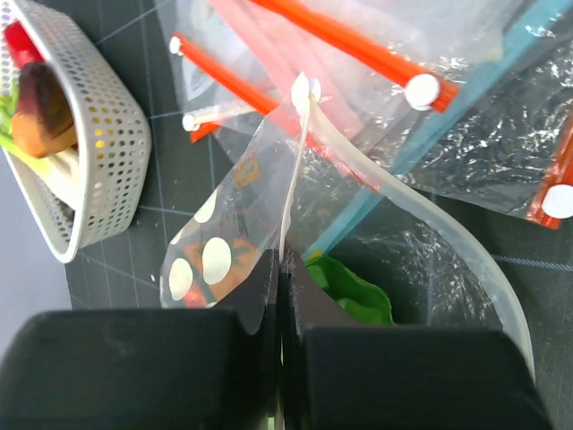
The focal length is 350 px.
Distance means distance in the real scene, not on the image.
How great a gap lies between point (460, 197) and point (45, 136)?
337 millimetres

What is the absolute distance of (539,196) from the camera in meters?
0.169

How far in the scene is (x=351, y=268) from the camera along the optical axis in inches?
10.03

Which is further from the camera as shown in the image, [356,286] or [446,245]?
[356,286]

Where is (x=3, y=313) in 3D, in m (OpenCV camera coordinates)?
(-0.564, 0.197, 0.687)

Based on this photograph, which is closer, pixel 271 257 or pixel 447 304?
pixel 271 257

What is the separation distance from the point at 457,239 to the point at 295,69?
0.151m

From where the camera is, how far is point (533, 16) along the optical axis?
158 millimetres

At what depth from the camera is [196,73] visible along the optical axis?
327 millimetres

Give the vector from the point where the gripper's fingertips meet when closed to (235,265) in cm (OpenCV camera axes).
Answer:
(-2.8, 1.2, 5.6)

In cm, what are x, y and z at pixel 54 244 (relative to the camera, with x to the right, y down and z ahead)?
(-30.4, 3.8, 45.2)

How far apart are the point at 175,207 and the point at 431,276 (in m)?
0.288

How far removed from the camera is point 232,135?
12.31 inches

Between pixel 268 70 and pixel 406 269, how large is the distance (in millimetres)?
174

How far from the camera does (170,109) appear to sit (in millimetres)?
372

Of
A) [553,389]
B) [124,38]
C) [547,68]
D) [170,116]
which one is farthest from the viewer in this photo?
[124,38]

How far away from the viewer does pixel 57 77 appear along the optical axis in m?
0.334

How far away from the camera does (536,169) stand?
168 mm

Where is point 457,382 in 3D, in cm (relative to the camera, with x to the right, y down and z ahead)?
(1.5, 1.5, 3.1)

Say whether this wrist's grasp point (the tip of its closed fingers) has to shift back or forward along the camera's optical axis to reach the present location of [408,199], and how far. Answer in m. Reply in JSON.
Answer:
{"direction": "forward", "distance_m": 0.062}

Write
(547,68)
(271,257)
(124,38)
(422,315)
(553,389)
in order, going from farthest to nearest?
(124,38) → (422,315) → (553,389) → (547,68) → (271,257)

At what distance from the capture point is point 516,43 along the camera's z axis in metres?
0.164

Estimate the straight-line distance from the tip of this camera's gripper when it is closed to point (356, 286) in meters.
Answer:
0.103

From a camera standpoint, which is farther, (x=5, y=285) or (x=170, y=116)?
(x=5, y=285)

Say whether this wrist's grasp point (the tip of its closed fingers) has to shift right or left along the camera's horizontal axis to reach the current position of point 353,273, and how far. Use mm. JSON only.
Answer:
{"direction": "right", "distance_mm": 48}

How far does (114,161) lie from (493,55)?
0.346 metres

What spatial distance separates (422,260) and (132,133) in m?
0.321
